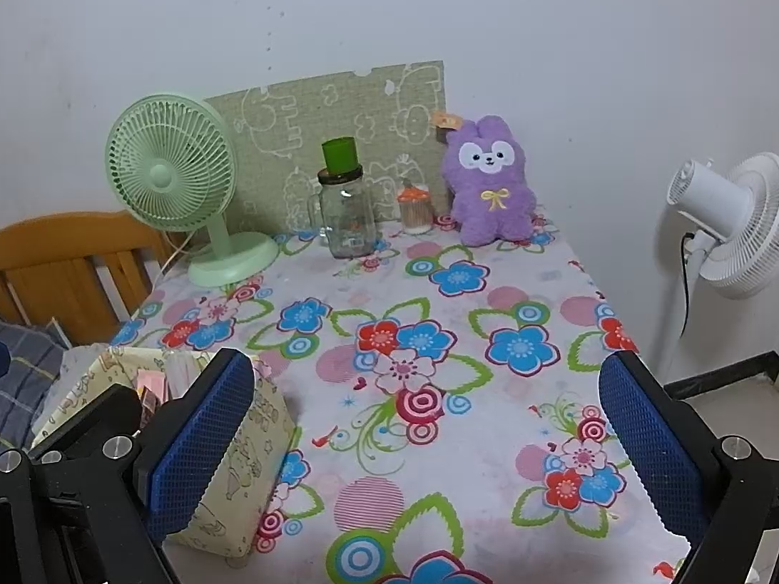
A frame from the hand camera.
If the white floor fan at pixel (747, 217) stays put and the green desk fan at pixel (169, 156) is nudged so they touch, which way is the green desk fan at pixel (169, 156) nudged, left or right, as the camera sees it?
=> right
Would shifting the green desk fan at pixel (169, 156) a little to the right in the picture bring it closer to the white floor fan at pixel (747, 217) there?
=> yes
